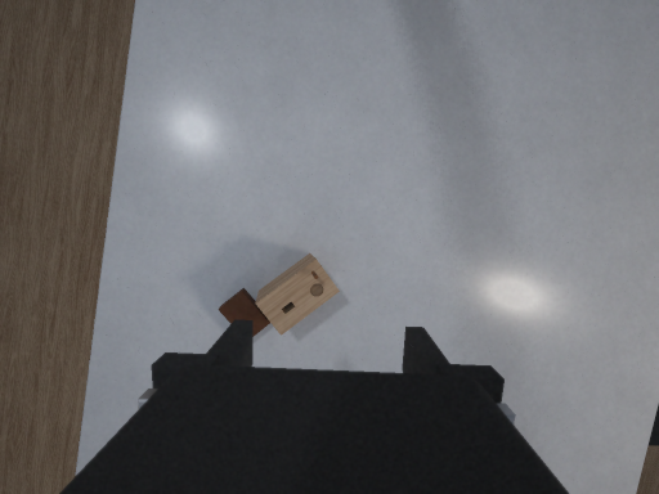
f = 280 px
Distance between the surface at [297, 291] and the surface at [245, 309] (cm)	8
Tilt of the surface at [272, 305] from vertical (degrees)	90
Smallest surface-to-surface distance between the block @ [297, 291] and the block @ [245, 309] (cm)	1
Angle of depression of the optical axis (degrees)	78
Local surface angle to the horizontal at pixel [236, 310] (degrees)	0
